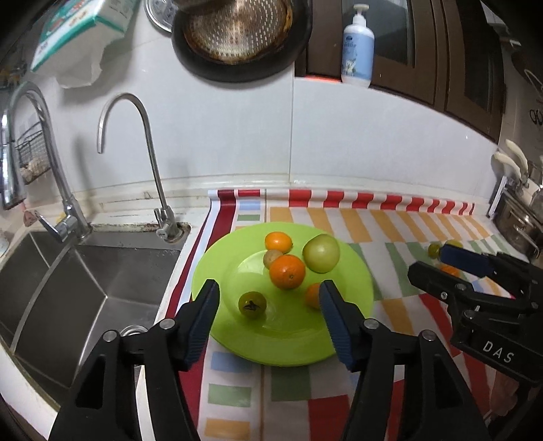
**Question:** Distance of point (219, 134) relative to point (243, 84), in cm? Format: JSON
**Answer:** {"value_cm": 10.2}

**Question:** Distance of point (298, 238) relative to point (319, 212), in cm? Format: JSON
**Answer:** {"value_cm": 11.0}

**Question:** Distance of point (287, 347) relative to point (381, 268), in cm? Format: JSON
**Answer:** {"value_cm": 18.7}

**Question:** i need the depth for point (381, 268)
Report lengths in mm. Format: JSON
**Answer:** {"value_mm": 276}

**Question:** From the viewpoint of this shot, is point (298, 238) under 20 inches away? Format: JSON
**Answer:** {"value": true}

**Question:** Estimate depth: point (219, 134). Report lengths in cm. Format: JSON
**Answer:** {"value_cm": 34.2}

